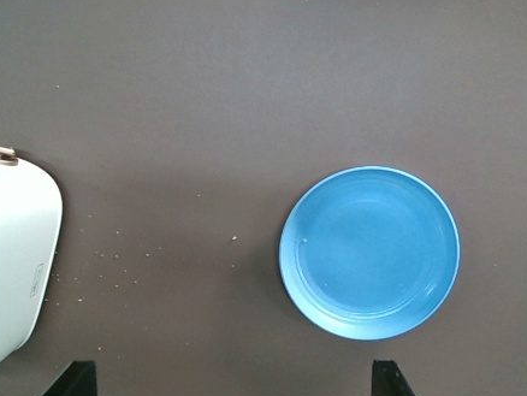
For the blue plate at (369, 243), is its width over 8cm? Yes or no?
Yes.

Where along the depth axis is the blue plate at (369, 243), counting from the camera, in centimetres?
About 53.4cm.

